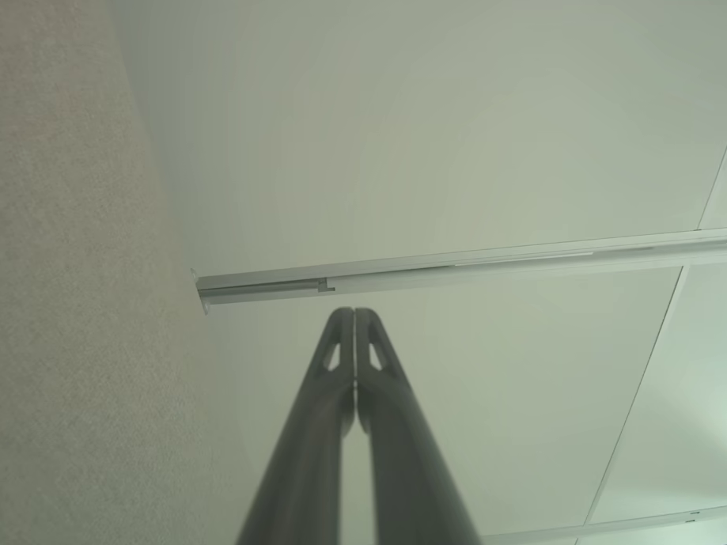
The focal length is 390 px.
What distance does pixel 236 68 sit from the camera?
1.757ft

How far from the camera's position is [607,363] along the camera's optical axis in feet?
2.817

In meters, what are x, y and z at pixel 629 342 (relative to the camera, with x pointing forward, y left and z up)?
(0.831, -0.562, -0.150)

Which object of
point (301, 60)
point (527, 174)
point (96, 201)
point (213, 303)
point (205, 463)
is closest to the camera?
point (96, 201)

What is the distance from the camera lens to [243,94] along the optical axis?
55.3 cm

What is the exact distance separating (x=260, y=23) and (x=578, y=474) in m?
1.253

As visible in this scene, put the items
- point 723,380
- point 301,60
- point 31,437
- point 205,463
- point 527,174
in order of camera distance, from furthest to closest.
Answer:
point 723,380
point 527,174
point 301,60
point 205,463
point 31,437

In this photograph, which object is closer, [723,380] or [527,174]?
[527,174]

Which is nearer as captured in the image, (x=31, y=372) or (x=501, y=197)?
(x=31, y=372)

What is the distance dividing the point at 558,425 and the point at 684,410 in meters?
0.313

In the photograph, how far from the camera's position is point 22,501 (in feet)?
0.554

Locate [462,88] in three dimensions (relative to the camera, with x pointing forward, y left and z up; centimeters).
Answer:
(56.4, -14.3, 26.9)

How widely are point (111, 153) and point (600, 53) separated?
2.085 ft

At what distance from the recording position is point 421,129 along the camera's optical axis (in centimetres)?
59.3

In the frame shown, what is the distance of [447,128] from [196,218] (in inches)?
16.93

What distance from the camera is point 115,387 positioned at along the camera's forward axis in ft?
0.809

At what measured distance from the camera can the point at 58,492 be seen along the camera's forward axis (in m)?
0.190

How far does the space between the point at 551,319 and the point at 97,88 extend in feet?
2.645

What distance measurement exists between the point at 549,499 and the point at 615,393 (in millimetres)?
416

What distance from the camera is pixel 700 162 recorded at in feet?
2.099

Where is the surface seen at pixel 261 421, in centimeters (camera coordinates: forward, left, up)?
(89.7, 23.5, -34.1)

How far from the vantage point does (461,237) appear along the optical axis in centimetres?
69.0

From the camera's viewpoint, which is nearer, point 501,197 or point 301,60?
point 301,60
